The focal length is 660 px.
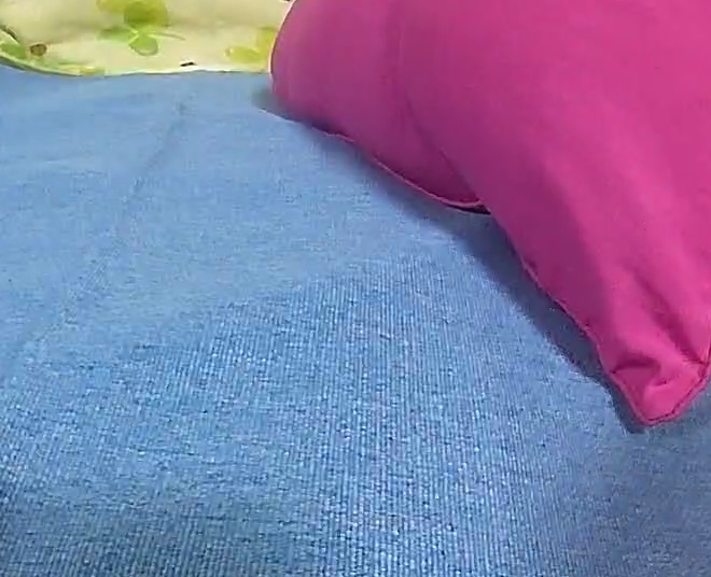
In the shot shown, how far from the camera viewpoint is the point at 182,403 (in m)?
0.152

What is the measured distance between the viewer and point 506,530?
0.137m

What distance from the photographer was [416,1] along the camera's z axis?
246 millimetres

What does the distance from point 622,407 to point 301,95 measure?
24.9 cm

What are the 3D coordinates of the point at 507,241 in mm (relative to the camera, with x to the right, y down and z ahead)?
(57, -20, 246)

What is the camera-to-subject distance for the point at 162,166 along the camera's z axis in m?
0.295

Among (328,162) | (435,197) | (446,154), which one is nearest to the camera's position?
(446,154)

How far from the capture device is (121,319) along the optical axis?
0.589ft

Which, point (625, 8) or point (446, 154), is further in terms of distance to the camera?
point (446, 154)

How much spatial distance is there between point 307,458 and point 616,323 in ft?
0.326

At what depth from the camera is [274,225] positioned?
240 mm

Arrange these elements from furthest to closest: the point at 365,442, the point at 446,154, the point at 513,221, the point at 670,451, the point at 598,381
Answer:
the point at 446,154 → the point at 513,221 → the point at 598,381 → the point at 670,451 → the point at 365,442

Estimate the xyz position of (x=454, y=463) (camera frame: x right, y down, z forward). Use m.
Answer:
(0.024, 0.040, 0.151)

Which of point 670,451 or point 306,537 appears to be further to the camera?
point 670,451

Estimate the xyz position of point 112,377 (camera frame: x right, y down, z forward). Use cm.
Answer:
(-6.1, 2.1, 15.7)

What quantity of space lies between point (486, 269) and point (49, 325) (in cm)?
14.3

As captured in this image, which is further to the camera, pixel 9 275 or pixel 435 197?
pixel 435 197

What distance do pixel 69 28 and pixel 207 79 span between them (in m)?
0.255

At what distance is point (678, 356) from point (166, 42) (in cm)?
64.3

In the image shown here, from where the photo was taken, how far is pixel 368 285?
20.7 centimetres

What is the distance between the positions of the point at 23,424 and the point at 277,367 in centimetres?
6.5

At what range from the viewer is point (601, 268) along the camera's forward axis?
18.3cm

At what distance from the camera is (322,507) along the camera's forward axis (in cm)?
13.3
